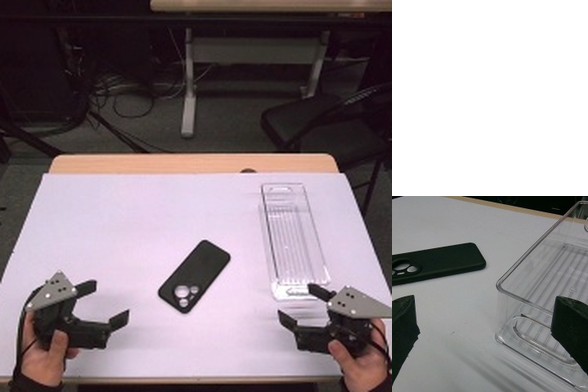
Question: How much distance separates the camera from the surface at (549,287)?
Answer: about 25.4 centimeters

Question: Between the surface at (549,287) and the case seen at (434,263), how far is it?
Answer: about 17.5 centimeters

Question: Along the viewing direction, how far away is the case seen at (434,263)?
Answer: about 27.4 centimeters

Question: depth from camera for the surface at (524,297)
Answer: about 23.8 centimeters

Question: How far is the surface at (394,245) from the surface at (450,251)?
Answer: about 12.5 centimeters

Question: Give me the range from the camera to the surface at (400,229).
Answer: about 38.3 centimeters

